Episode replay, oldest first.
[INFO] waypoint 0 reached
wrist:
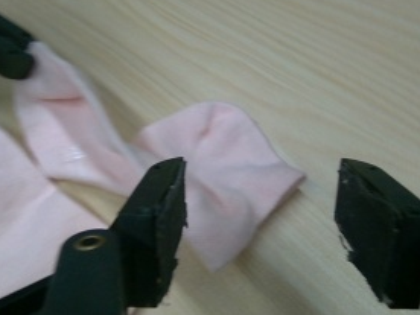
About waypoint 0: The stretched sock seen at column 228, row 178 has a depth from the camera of 0.160 m.
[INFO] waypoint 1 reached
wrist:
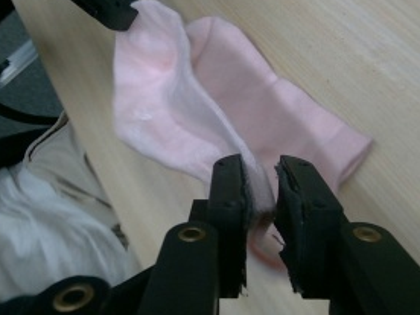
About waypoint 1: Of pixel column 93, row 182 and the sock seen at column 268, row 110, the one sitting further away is pixel column 93, row 182.
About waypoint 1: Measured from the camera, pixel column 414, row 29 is 0.185 m away.
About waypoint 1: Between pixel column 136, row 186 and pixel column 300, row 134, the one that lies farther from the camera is pixel column 136, row 186.
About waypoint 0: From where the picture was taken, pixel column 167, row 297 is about 0.138 m away.
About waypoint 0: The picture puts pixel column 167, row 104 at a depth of 0.189 m.
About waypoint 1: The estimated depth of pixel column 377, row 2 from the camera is 0.198 m.
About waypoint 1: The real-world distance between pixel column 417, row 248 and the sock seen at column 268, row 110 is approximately 0.112 m.
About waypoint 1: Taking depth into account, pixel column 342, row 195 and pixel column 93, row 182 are 0.213 m apart.
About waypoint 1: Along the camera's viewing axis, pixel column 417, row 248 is 0.158 m out.
